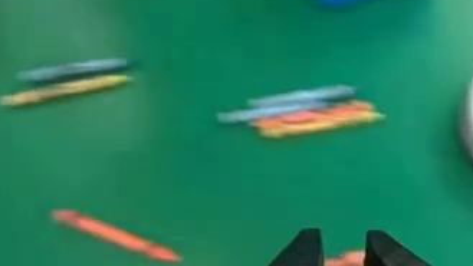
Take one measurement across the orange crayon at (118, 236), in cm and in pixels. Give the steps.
Actual size: about 10.0 cm
Opposite edges: (53, 212), (178, 260)
Apparent size = sqrt((178 - 53)^2 + (260 - 212)^2) = 134 px
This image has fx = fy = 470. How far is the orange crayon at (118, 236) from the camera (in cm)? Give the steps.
Distance from the camera = focal length * actual size / apparent size = 470 * 10.0 / 134 = 35.1 cm
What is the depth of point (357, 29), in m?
0.42
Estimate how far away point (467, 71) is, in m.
0.40
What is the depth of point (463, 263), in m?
0.33
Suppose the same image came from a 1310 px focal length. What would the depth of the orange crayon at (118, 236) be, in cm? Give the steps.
Distance from the camera = focal length * actual size / apparent size = 1310 * 10.0 / 134 = 97.8 cm
